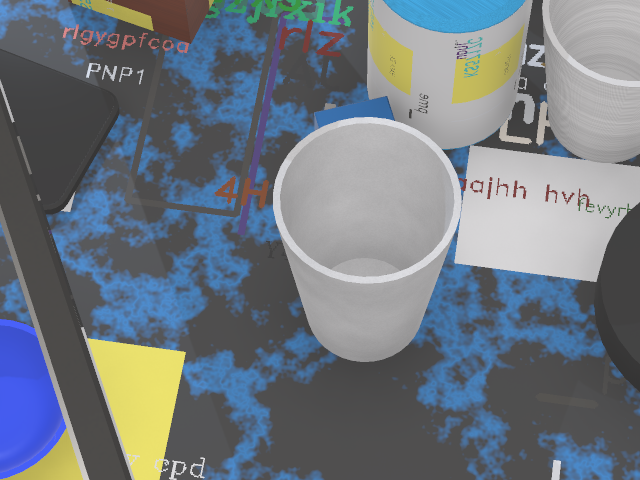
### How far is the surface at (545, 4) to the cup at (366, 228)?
12.9 cm.

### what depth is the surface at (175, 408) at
78.1 cm.

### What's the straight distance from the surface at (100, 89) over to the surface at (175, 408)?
17.0 cm.

